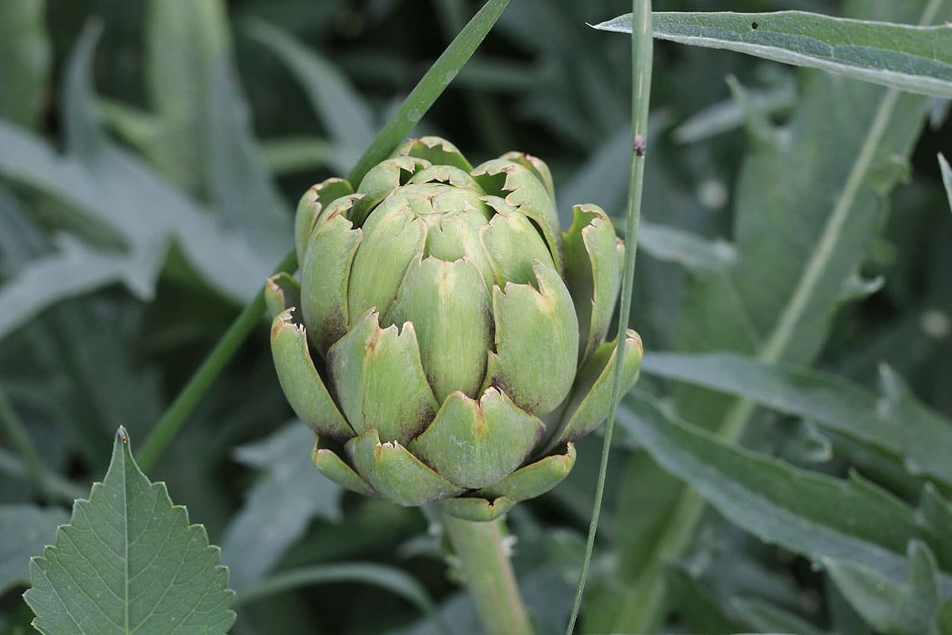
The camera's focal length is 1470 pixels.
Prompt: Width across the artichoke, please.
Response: 3.7 inches

